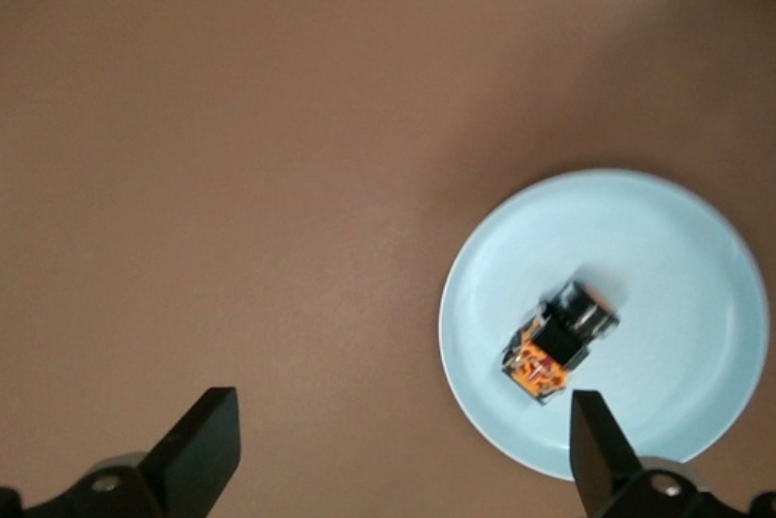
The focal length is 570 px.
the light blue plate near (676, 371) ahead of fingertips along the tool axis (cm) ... 17
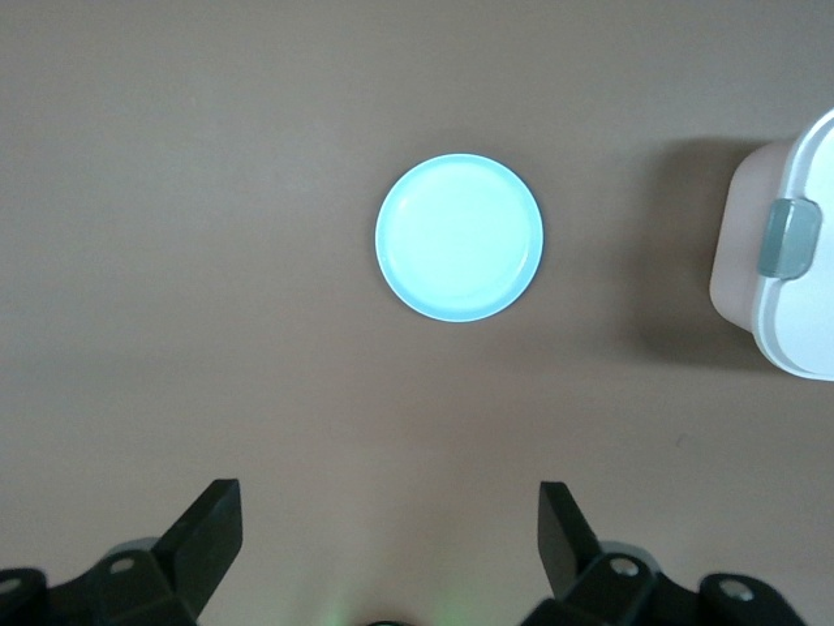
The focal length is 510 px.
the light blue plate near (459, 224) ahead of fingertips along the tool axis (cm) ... 42
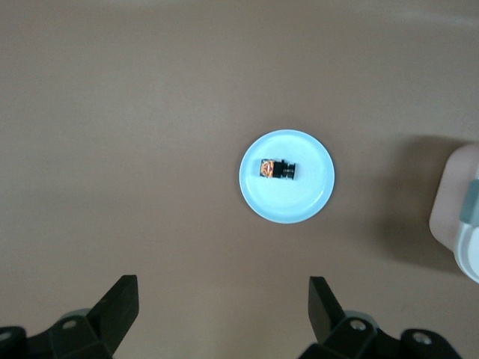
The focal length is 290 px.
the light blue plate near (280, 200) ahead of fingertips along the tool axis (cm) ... 43
